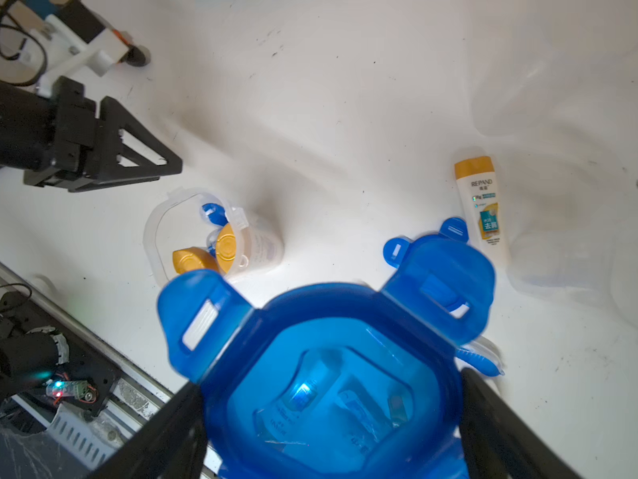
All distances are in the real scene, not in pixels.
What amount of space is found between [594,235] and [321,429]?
39.1 cm

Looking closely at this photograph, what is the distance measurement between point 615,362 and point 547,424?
10.0 centimetres

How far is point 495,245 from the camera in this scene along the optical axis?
29.2cm

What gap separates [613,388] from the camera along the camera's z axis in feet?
0.94

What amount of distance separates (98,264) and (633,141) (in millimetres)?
694

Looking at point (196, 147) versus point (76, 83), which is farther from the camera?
point (196, 147)

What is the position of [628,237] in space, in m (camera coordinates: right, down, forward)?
(0.358, -0.002, 0.294)

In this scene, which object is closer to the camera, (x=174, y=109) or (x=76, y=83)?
(x=76, y=83)

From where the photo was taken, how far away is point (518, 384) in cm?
29.9

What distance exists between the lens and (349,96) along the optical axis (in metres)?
0.35

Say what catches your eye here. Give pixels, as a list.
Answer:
- blue four-tab lid [332,332]

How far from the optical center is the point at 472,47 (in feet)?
1.09

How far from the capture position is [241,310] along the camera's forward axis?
81 millimetres

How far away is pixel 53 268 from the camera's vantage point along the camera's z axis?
0.39 meters

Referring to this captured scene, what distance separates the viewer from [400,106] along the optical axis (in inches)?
13.33

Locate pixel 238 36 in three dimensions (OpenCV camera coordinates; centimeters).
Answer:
(-11.2, -26.7, 37.6)

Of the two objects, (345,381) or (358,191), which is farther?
(358,191)

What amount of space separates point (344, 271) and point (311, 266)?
0.136 ft
